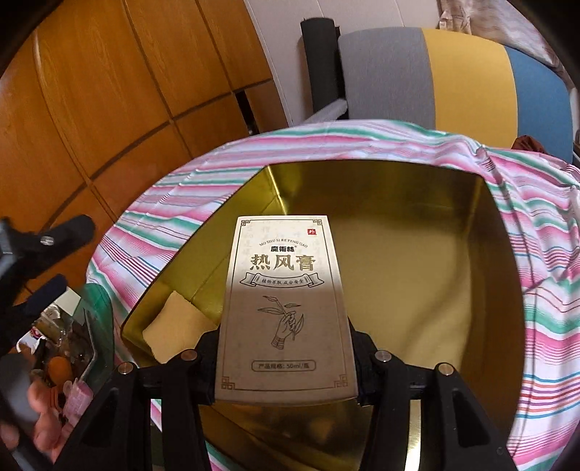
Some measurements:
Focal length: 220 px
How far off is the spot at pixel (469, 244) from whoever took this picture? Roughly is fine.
7 in
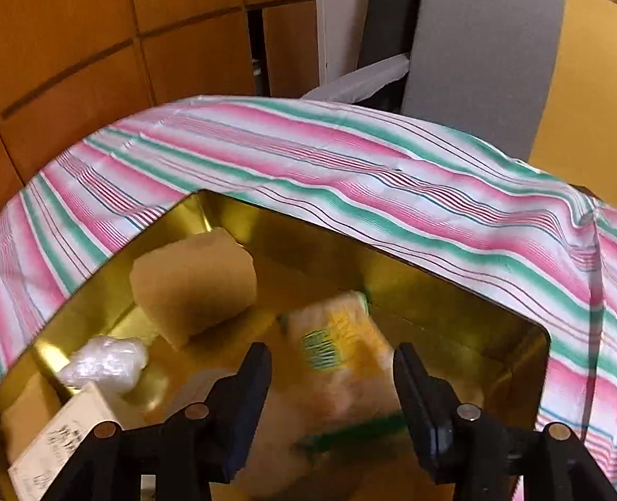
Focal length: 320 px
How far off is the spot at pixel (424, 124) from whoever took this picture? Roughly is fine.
14 in
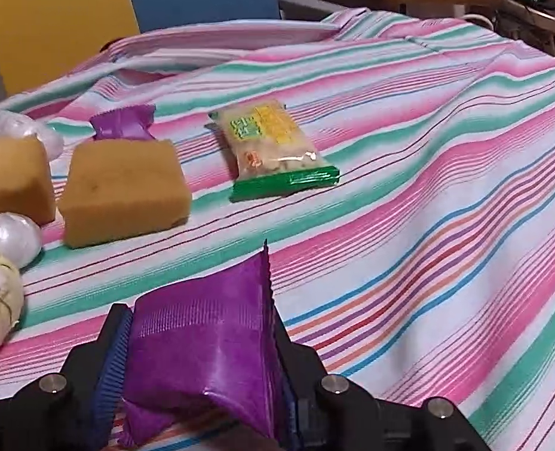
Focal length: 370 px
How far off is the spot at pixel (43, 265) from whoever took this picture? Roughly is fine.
7 in
